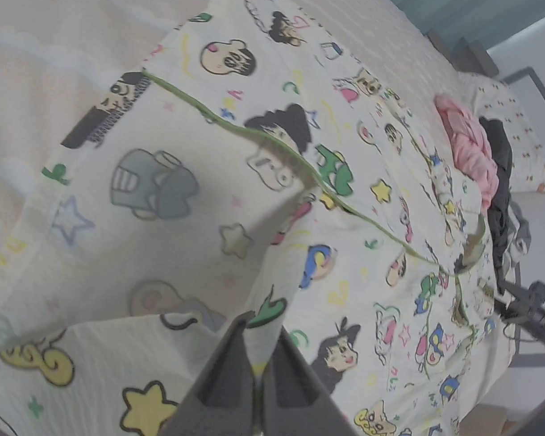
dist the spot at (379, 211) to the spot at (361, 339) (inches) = 4.3
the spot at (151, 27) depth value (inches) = 4.9
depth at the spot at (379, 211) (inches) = 7.7
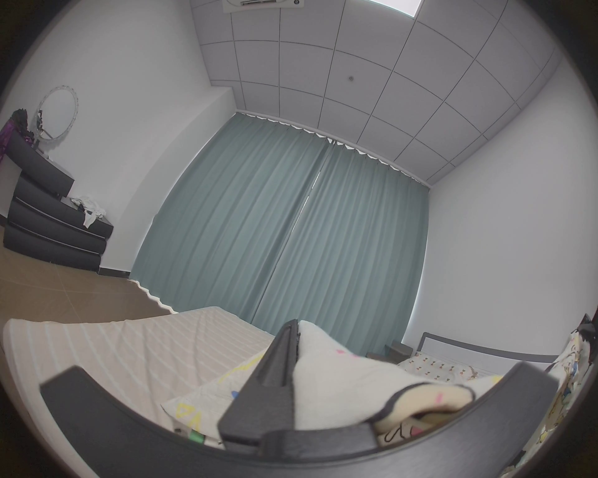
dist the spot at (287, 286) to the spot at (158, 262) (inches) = 60.4
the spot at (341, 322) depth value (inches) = 58.7
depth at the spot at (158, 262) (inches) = 59.2
